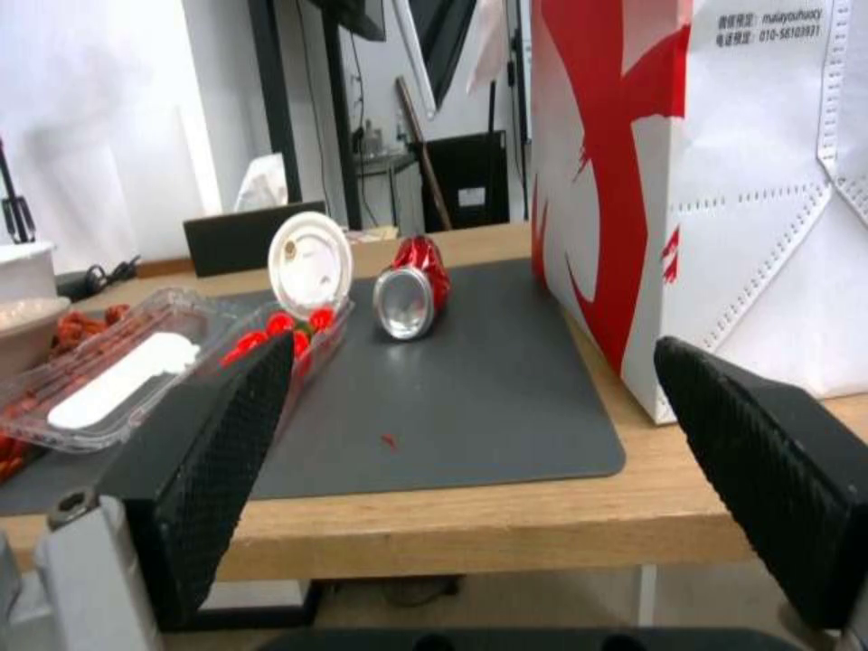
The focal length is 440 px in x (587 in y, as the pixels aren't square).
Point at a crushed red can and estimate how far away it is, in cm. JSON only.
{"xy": [411, 292], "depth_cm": 40.9}
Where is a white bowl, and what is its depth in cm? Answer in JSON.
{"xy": [28, 333], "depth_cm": 35.5}
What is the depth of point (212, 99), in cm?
85.9
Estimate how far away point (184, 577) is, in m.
0.07
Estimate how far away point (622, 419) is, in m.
0.27
